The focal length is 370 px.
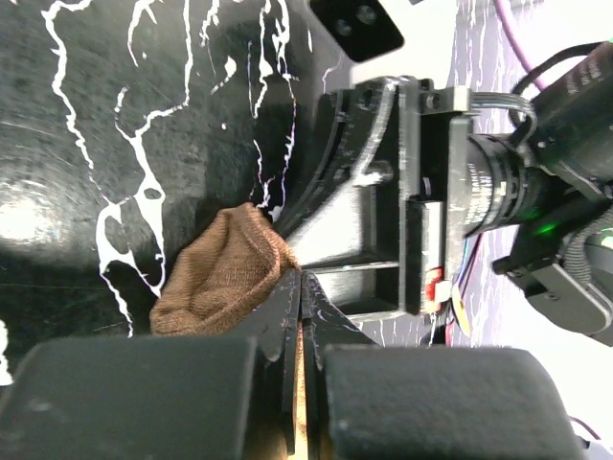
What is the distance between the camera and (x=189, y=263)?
145 mm

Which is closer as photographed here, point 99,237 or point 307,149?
point 99,237

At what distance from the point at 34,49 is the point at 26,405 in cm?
11.6

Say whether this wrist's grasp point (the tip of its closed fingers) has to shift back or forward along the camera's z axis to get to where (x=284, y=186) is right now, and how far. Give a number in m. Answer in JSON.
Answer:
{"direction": "forward", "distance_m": 0.042}

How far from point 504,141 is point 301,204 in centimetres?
11.8

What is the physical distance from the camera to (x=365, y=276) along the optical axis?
0.537 ft

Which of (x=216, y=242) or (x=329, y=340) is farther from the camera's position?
(x=216, y=242)

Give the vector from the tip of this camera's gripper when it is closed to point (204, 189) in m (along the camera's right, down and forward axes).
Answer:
(-0.041, -0.038, 0.005)

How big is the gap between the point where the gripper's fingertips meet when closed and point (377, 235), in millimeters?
40

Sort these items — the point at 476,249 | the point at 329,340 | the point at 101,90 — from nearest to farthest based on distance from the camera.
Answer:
the point at 329,340 → the point at 101,90 → the point at 476,249

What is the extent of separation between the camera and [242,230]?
0.492 ft

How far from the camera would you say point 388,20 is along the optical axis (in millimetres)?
162

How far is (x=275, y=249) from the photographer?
0.140 m

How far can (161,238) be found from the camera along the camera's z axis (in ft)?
0.464

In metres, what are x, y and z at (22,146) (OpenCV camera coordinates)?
(-0.082, -0.025, 0.106)

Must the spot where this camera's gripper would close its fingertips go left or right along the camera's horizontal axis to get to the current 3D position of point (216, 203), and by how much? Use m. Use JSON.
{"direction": "left", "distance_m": 0.037}

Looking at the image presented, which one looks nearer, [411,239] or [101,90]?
[101,90]

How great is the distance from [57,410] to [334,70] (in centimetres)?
21.9

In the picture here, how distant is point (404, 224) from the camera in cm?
15.3

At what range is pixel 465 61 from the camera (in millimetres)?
384

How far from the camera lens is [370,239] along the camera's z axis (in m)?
0.162

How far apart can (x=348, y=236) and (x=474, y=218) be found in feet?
0.225

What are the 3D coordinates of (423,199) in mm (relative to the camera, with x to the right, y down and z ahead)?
(48, -14, 156)

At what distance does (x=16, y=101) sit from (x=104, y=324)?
0.074m

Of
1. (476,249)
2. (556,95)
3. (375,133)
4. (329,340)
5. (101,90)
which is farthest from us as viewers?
(476,249)

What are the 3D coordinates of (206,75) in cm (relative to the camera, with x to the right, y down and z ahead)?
(-4.1, -6.4, 15.1)

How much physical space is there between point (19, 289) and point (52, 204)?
2.7 centimetres
